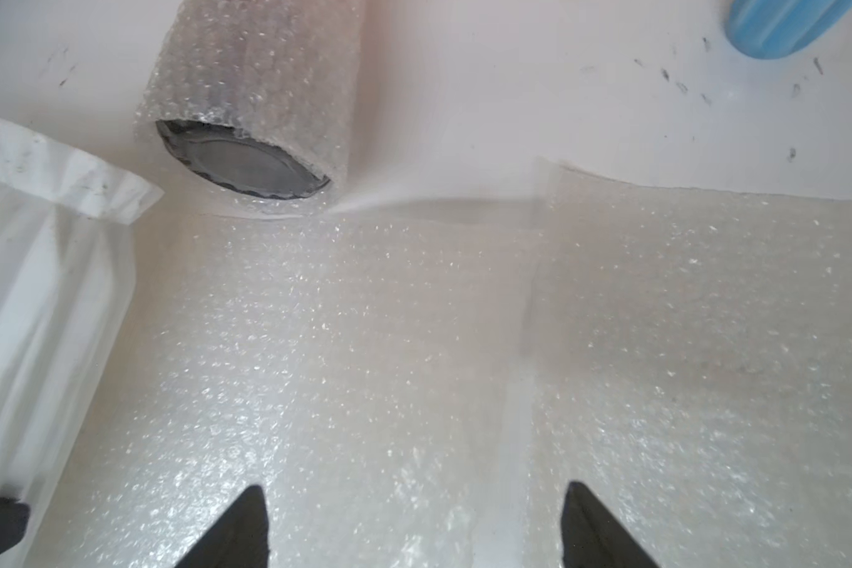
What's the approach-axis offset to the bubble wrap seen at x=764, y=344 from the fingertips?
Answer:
Approximately 14.4 cm.
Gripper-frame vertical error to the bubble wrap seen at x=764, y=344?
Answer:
Down by 6.0 cm.
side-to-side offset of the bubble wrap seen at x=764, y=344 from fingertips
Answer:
Right by 21.0 cm.
